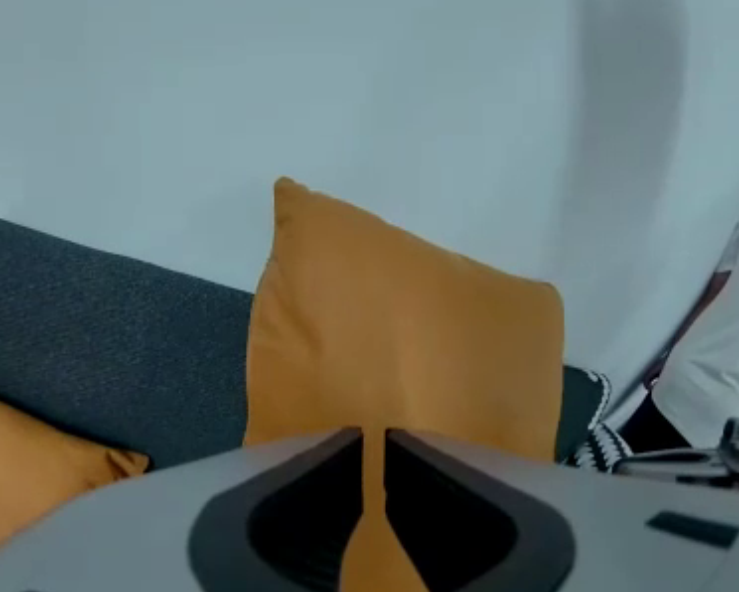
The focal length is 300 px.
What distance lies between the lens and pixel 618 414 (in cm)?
72.7

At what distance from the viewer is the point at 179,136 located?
213 millimetres

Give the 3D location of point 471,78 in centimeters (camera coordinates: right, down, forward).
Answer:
(9.6, -20.5, 23.9)

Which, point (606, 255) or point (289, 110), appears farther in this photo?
point (606, 255)

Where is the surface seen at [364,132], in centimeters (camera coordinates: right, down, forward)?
(-0.5, -14.6, 24.8)

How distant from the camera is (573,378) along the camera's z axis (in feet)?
1.72

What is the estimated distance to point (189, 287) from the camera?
27.3 centimetres

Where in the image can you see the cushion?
(406, 354)

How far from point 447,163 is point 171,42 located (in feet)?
0.88

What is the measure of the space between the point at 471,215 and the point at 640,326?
0.56 meters

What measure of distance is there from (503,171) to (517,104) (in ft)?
0.24

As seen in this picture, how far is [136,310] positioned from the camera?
25.0cm

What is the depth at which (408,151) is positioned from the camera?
26.5cm

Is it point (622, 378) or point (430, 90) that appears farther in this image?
point (622, 378)

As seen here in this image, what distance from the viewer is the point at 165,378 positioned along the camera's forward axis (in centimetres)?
26.0

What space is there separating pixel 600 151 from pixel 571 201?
0.08 metres

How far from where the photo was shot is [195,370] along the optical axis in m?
0.27

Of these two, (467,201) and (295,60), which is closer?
(295,60)
